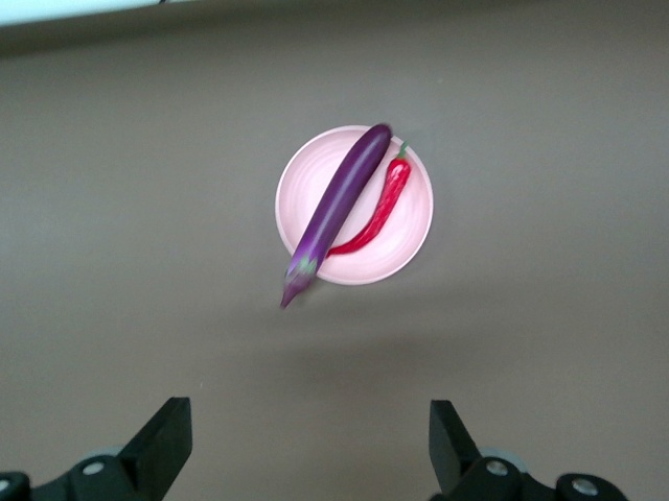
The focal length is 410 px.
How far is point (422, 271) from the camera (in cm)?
53.4
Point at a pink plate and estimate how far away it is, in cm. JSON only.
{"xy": [312, 166], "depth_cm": 52.2}
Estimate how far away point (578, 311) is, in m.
0.52
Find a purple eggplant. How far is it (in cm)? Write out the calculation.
Position in the image: (366, 156)
Edges: (281, 301), (382, 124)
Span in the image = sqrt((382 - 281)**2 + (301 - 124)**2) = 204 px
Physical span ~ 24.3 cm
Distance from the camera = focal length * physical span / span in the image = 410 * 24.3 / 204 = 48.8 cm
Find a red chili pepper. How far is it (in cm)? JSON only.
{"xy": [398, 171], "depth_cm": 49.2}
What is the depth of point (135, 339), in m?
0.56
